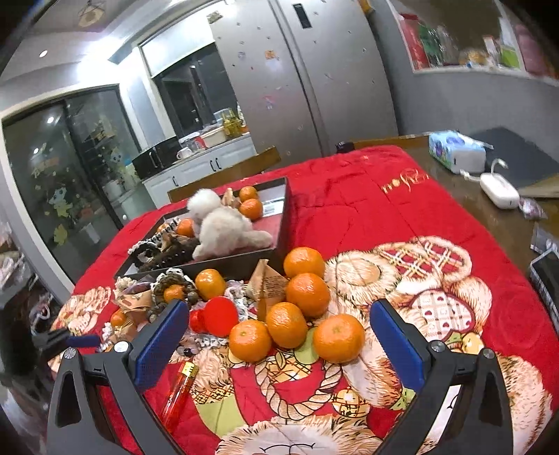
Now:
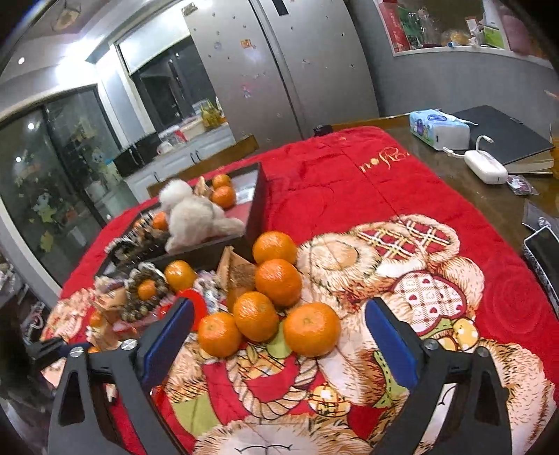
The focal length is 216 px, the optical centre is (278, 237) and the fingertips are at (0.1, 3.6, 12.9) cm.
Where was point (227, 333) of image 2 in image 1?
[259, 339]
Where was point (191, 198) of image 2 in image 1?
[222, 209]
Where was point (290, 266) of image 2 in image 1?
[320, 280]
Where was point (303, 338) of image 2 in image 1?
[332, 345]
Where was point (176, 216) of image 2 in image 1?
[209, 225]
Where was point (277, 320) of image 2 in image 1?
[306, 329]
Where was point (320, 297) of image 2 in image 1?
[345, 310]
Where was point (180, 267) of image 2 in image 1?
[211, 275]
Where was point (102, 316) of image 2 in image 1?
[126, 316]
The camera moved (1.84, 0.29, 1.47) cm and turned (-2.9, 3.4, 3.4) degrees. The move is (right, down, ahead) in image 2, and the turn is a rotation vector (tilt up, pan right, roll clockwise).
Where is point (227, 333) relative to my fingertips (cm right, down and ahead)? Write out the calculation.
Match in image 1: (259, 339)
Lens distortion: too large to triangulate
Estimated depth ≈ 14.8 cm
Right of the camera ≈ -3.8 cm
Down from the camera ≈ 7.1 cm
From the fingertips = (right, down, depth) - fingertips = (-3.8, 7.1, 14.8) - (0.1, 3.6, 12.9) = (-3.9, 3.5, 1.9) cm
Would closing now pinch that exact spot? no
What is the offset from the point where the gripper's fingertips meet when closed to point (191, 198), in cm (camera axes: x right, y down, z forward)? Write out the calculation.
Match in image 1: (222, 209)
Lens distortion: too large to triangulate
Estimated depth ≈ 24.7 cm
Right of the camera ≈ -10.7 cm
Down from the camera ≈ -4.8 cm
From the fingertips = (right, down, depth) - fingertips = (-10.7, -4.8, 24.7) - (0.1, 3.6, 12.9) = (-10.8, -8.4, 11.8) cm
Would closing now pinch that exact spot? no
